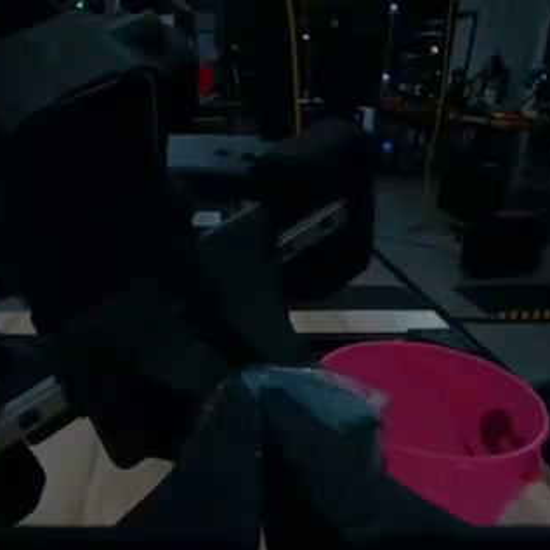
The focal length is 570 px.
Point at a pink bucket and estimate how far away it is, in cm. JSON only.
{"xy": [464, 413], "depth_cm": 41.5}
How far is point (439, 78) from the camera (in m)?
4.385
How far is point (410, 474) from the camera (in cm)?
31.2
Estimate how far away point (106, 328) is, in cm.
15.4
